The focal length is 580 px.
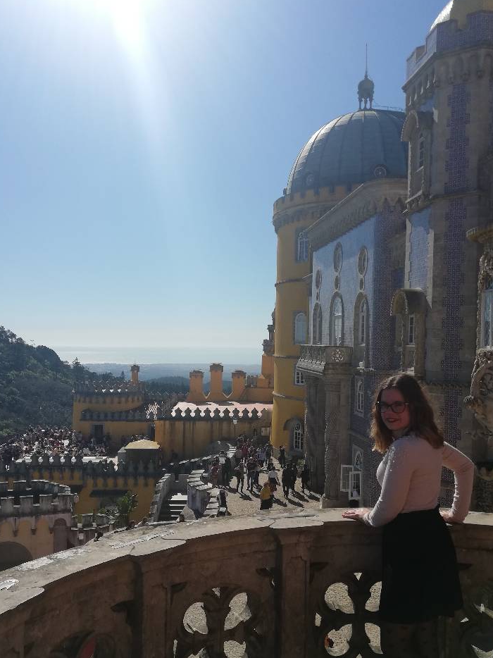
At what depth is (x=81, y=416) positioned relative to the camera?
48.3m

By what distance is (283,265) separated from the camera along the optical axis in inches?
1297

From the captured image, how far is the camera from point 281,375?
108 feet

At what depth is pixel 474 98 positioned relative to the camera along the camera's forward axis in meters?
13.6

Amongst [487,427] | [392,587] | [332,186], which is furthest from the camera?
[332,186]

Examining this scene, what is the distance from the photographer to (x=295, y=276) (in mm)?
32226

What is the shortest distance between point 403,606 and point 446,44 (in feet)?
46.2

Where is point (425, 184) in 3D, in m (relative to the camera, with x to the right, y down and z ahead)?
(4.49, -3.62, 14.58)

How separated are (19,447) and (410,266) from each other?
120 ft

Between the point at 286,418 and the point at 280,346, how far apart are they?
4070 millimetres

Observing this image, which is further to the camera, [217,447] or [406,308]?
[217,447]

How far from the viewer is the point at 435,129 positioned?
1419 centimetres

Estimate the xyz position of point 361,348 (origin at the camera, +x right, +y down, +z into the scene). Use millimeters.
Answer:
(4068, 690, 20448)

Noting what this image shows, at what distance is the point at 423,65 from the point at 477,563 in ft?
46.0

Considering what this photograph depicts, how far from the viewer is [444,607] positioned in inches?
120

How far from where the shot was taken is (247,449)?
98.4 feet

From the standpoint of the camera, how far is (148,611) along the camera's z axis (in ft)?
10.0

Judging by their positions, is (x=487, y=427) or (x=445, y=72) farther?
(x=445, y=72)

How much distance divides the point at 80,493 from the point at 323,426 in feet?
55.5

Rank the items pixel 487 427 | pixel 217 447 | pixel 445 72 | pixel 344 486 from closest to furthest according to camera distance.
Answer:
pixel 487 427, pixel 445 72, pixel 344 486, pixel 217 447

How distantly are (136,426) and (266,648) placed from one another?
44.6 m

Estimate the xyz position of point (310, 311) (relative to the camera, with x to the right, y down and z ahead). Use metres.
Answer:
(3.12, -0.83, 28.41)

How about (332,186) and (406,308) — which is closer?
(406,308)
